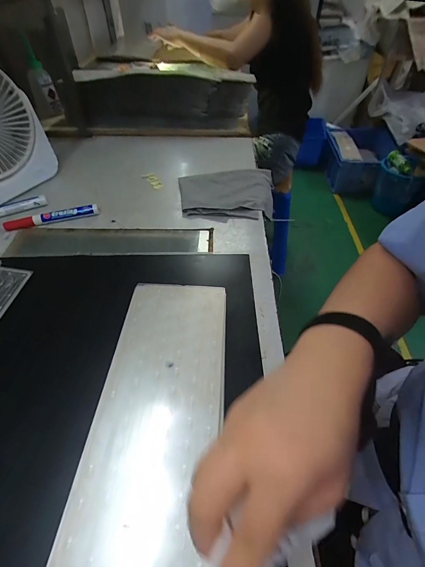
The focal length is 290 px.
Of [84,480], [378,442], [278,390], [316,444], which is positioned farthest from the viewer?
[378,442]

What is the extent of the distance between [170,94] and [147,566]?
807mm

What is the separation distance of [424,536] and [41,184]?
70.5cm

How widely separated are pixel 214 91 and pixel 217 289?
1.878ft

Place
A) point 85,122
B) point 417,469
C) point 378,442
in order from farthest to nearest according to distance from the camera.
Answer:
point 85,122
point 378,442
point 417,469

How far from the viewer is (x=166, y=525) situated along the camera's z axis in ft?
0.700

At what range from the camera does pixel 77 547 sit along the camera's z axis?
20.6 centimetres

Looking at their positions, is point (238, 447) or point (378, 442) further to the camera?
point (378, 442)

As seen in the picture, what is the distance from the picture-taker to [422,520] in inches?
10.27

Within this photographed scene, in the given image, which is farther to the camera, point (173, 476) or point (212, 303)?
point (212, 303)

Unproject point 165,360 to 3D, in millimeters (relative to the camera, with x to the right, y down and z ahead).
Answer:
(-49, 80, 305)

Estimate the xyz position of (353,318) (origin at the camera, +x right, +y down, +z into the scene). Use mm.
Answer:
(119, 29, 246)

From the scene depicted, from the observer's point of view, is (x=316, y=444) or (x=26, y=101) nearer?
(x=316, y=444)

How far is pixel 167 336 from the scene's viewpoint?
1.062 feet

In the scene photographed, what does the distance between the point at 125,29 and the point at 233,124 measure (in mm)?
1307

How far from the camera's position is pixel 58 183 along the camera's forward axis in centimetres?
54.9

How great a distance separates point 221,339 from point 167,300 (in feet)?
0.281

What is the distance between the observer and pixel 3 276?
1.206 ft

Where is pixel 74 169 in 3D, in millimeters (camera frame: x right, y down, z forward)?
(-275, -227, 584)

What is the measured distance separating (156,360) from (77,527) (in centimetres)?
13.9

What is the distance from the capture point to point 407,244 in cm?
28.8

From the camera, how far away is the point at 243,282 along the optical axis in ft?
1.318

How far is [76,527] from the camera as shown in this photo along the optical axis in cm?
21.3
